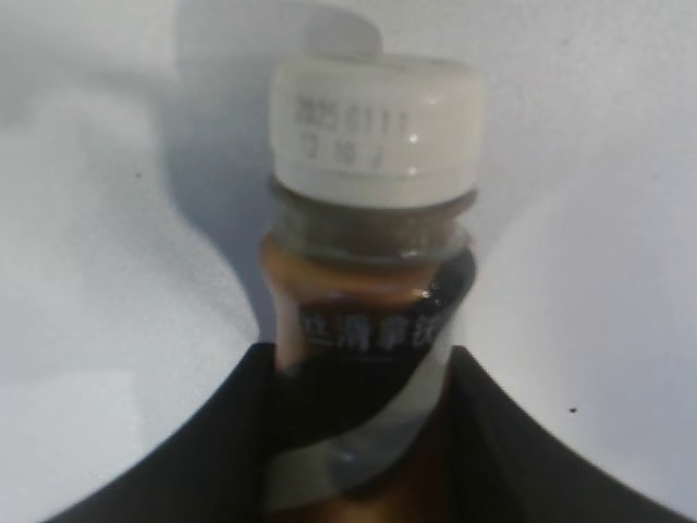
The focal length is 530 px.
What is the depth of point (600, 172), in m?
0.118
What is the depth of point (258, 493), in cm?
9.5
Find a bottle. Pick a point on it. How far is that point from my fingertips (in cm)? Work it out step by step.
Where the fingertips would meet: pixel (359, 384), depth ~ 12.0 cm
Bottle: pixel (368, 262), depth ~ 7.7 cm
Ahead = object depth - fingertip depth = 7.7 - 12.0 = -4.3 cm
Right of the fingertips ~ 0.0 cm
Down from the fingertips ~ -2.9 cm
Straight-line distance = sqrt(ahead**2 + right**2 + down**2) = sqrt((-4.3)**2 + 0.0**2 + (-2.9)**2) = 5.2 cm
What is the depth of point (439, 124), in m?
0.070
